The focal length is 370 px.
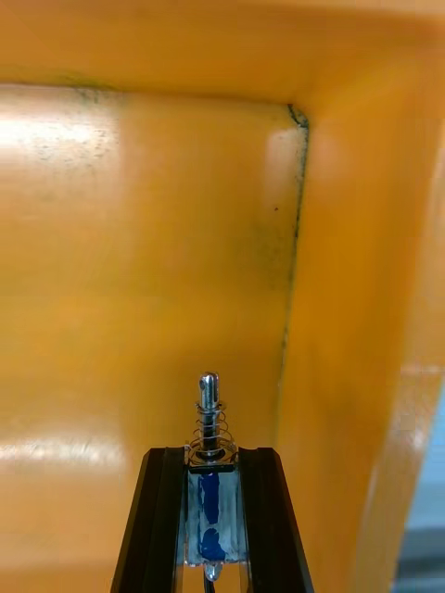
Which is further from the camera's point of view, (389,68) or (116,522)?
(116,522)

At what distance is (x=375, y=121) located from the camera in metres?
0.099

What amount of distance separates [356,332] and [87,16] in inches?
4.16

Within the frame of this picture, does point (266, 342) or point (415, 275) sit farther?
point (266, 342)

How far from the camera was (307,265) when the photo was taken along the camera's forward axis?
0.140m

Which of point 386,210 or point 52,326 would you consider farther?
point 52,326

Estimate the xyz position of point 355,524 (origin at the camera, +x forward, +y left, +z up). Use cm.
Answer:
(11.2, -4.4, -7.4)

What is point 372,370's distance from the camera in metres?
0.104

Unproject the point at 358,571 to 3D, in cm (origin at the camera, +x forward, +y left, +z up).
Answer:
(11.3, -4.6, -9.0)

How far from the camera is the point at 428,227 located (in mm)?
84

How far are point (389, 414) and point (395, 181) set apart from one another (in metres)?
0.062

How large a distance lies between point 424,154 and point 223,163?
0.232 feet

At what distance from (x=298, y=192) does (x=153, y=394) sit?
0.104m

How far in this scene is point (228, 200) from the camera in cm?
14.0

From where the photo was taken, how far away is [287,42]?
0.082 m

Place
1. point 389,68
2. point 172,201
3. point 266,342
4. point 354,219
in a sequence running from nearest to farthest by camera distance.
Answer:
point 389,68 → point 354,219 → point 172,201 → point 266,342

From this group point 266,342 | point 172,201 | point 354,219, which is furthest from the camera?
point 266,342

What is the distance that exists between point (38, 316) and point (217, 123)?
100 millimetres

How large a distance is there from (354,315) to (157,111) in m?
0.096

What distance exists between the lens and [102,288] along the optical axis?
0.467ft

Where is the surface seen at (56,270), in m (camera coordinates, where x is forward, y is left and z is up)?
(0.138, 0.060, 0.007)

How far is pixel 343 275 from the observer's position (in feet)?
0.382

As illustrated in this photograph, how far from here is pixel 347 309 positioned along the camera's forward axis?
0.378ft
